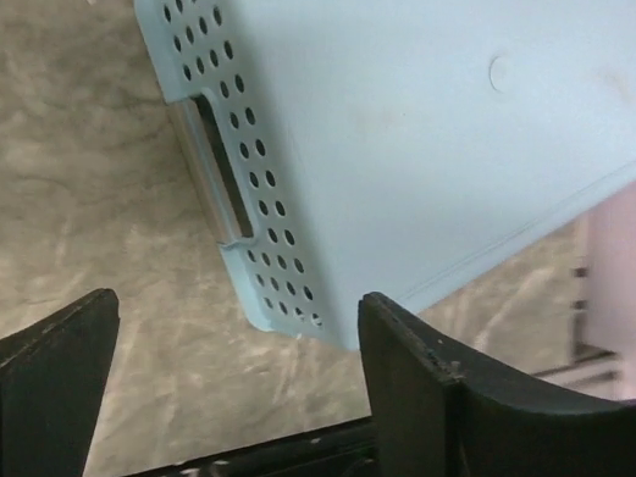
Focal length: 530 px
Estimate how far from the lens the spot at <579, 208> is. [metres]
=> 0.323
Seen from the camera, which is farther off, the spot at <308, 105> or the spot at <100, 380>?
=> spot at <308, 105>
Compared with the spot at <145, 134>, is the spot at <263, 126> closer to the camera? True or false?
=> true
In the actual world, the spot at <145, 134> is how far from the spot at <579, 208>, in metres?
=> 0.248
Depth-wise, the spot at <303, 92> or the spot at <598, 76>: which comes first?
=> spot at <303, 92>
